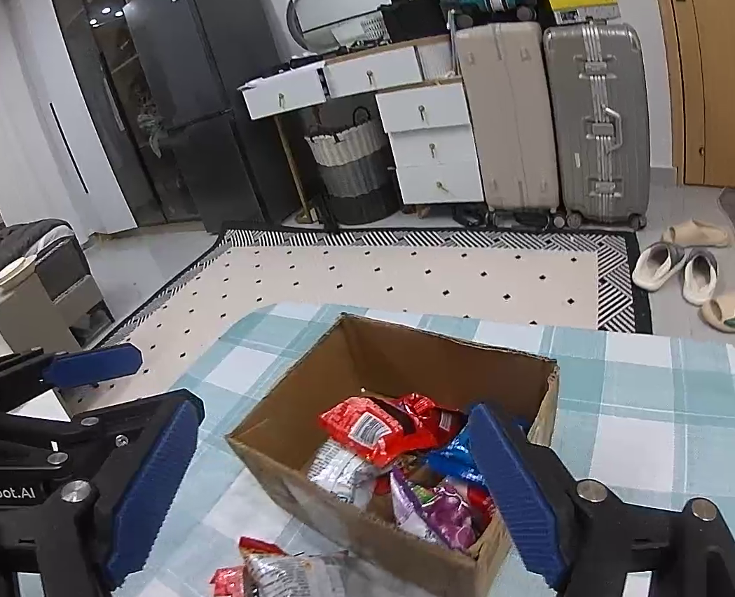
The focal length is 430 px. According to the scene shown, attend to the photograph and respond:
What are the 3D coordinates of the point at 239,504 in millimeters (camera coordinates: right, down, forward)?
(-113, 188, 345)

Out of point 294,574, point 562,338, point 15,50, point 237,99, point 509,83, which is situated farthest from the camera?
point 15,50

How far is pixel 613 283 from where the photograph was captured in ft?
3.86

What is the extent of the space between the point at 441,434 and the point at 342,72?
1591 millimetres

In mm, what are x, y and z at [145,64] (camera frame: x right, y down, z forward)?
(-1176, -1278, 1846)

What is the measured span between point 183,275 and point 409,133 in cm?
127.3

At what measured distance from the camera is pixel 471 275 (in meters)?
1.39

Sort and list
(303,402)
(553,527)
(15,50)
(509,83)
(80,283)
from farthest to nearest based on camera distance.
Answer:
(15,50), (80,283), (509,83), (303,402), (553,527)

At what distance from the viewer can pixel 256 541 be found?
0.833 ft

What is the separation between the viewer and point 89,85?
85.28 inches

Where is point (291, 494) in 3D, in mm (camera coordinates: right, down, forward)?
(-51, 138, 277)

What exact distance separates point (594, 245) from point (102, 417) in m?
1.55

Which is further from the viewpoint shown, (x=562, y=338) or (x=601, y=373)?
(x=562, y=338)

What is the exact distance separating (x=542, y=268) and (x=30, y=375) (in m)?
1.39

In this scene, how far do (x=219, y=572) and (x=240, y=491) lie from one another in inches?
4.11

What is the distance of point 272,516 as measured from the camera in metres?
0.33

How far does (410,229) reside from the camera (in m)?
1.79

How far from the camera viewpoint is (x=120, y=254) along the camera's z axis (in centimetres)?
266.4

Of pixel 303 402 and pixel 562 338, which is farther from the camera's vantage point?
pixel 562 338

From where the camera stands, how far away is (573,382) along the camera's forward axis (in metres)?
0.38

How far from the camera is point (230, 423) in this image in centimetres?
43.8

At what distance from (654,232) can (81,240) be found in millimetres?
3851
